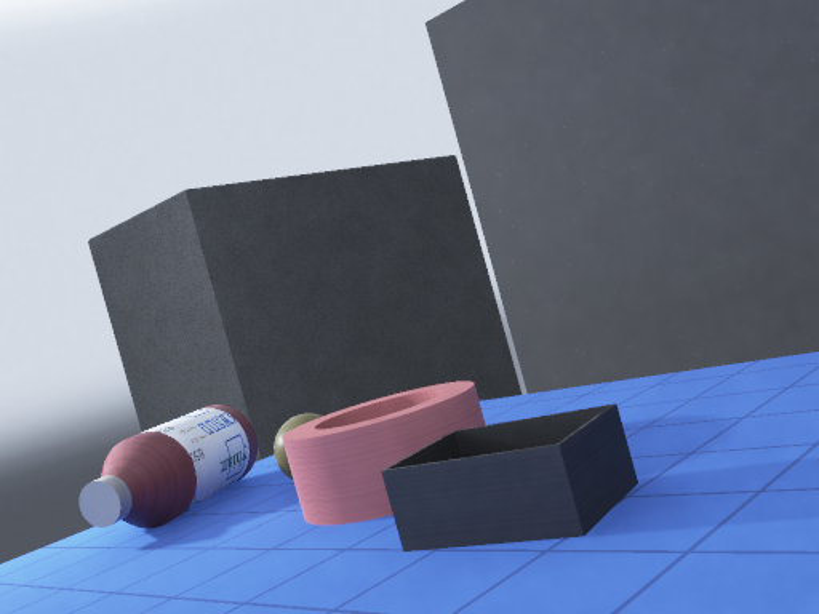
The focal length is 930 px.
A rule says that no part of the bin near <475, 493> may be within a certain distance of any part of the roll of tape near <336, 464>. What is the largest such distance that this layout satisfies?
29 mm
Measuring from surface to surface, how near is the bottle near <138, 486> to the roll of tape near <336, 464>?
109 mm
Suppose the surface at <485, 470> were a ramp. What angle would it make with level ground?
90°
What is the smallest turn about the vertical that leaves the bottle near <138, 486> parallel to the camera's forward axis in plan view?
17°
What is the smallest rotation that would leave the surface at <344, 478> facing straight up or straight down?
90°
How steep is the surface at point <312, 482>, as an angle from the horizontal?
90°
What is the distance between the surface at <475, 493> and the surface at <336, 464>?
123 mm
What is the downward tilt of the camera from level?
1°
